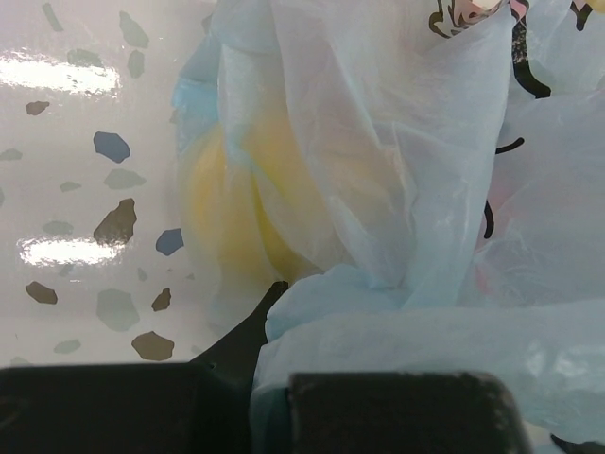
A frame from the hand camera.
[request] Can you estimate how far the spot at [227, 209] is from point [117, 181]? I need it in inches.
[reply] 2.0 inches
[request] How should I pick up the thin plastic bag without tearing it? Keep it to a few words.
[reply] Gently gather and lift the loose folds.
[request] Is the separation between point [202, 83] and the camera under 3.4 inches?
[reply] No
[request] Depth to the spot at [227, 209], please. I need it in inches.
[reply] 7.4 inches
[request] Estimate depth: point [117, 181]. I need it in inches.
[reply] 6.6 inches
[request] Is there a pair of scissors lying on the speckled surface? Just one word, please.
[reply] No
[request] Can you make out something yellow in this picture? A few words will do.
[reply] Yes, through the thin plastic.
